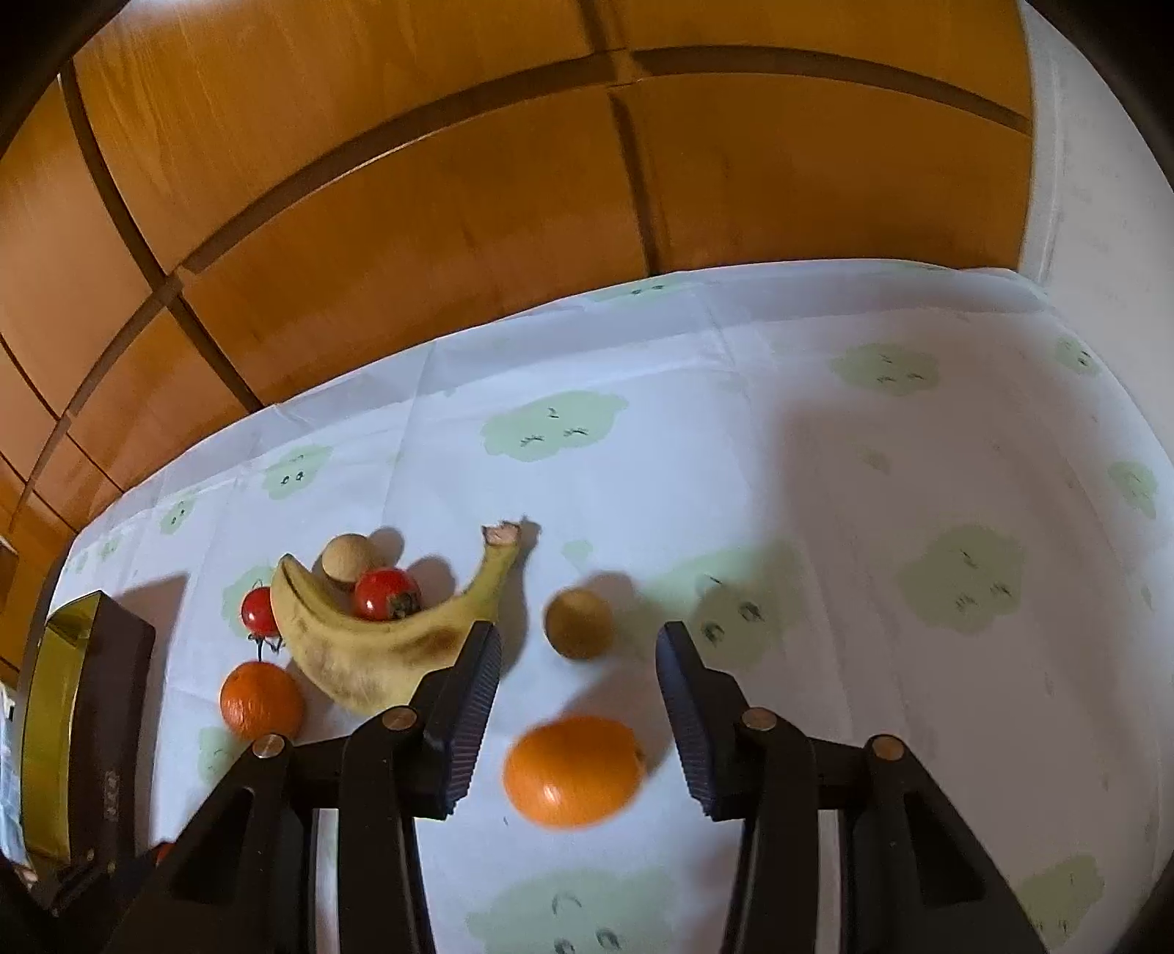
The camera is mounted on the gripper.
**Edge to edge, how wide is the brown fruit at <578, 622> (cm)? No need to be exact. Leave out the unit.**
2

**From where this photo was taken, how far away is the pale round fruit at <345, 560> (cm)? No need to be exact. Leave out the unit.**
18

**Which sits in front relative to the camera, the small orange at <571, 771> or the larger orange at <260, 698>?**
small orange

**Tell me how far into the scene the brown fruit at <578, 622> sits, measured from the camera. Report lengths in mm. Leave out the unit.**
138

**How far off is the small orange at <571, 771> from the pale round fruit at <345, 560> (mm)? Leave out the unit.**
132

